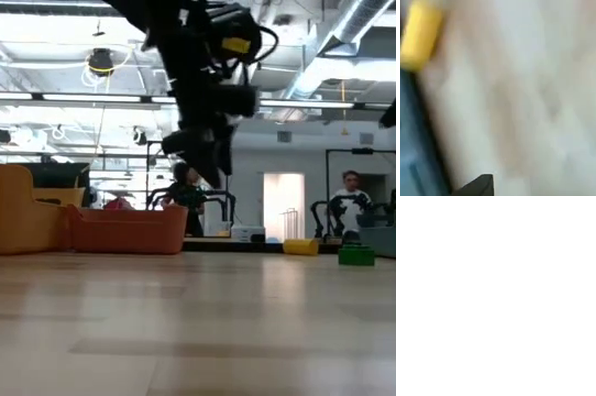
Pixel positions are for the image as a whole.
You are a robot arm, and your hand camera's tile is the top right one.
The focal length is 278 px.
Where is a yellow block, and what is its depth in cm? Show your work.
Position in the image: (419, 34)
Opposite edges: (404, 30), (435, 39)
Span in pixels = sqrt((435 - 404)**2 + (39 - 30)**2) = 32 px
Actual span ~ 3.1 cm
Distance = focal length * actual span / span in pixels = 278 * 3.1 / 32 = 26.9 cm
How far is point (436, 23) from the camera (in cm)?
27.1
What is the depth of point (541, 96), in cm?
23.8
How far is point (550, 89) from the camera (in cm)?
23.2
